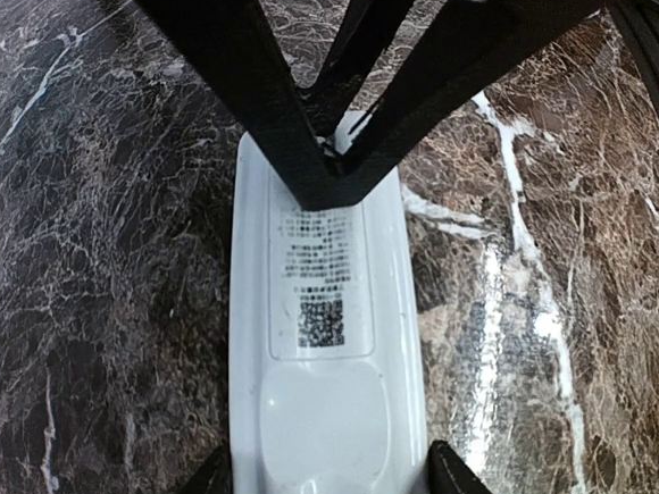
> how far between point (584, 228) and the remote near (327, 427)
Round it.
11 cm
> Which is the more faraway one, the remote near (327, 427) or point (584, 228)?
Point (584, 228)
> Measure the straight-line distance from point (236, 386) to point (575, 407). Round it.
10 cm
> which one is more distant point (575, 407) or point (8, 132)
Point (8, 132)
> Which is closer to where the photo was taken from, point (553, 83) or point (19, 405)?
Point (19, 405)
> Need depth of point (107, 348) from the camera. Round it.
11 cm
> Estimate the distance that separates point (8, 132) and point (553, 83). Round it.
27 cm
